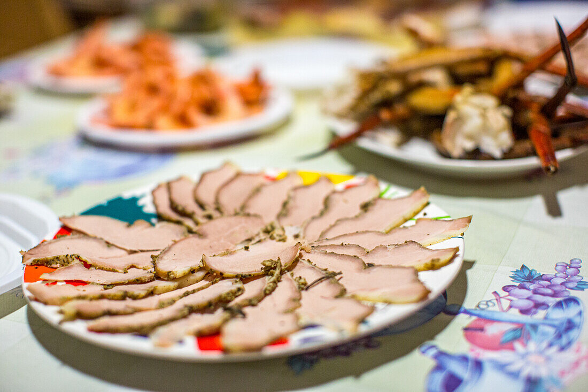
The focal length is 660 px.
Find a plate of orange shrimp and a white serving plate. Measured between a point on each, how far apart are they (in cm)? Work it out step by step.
Plate of orange shrimp: at (183, 110), depth ≈ 65.8 cm
White serving plate: at (294, 340), depth ≈ 30.8 cm
Gap across the image ≈ 18.8 cm
Depth gap = 65.8 - 30.8 = 35.0 cm
Distance = √(gap across the image² + depth gap²) = √(18.8² + 35.0²) = 39.7 cm
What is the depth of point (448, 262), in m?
0.352
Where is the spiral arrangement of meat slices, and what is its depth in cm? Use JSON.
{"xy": [244, 259], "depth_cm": 37.6}
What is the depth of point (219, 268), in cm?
36.5
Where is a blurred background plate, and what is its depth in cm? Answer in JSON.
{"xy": [185, 135], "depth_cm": 62.2}
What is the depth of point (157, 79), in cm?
68.5
